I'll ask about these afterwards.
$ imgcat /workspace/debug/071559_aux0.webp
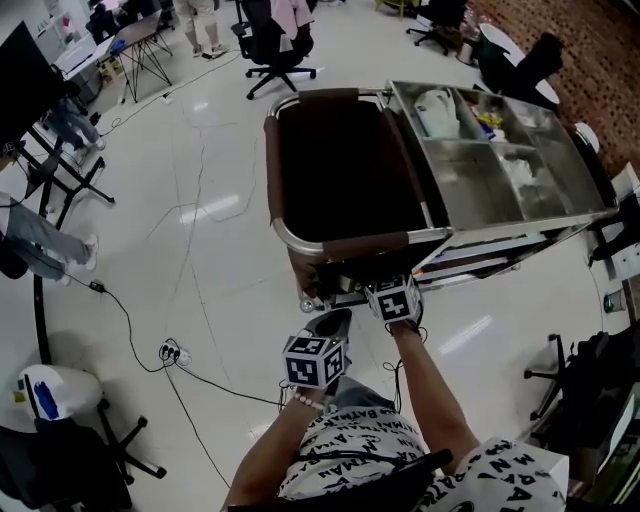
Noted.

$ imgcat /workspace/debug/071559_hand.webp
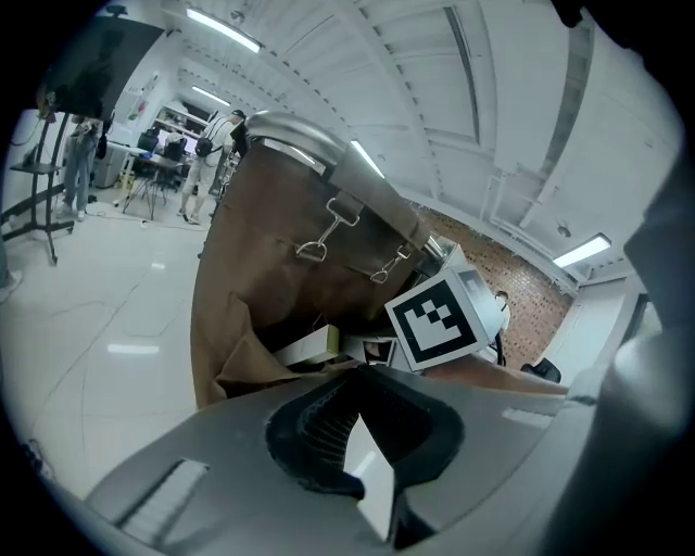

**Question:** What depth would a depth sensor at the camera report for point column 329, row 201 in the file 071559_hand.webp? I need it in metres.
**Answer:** 0.123

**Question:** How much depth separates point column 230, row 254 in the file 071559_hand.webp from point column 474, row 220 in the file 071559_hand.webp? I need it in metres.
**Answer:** 2.357

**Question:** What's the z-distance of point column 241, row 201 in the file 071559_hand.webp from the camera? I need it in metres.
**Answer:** 0.118

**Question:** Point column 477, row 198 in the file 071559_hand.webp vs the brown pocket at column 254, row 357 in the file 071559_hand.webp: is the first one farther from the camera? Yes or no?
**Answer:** Yes.

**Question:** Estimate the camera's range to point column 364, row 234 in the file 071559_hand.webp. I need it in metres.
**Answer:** 0.163

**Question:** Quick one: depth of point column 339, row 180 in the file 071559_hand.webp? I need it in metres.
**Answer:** 0.115

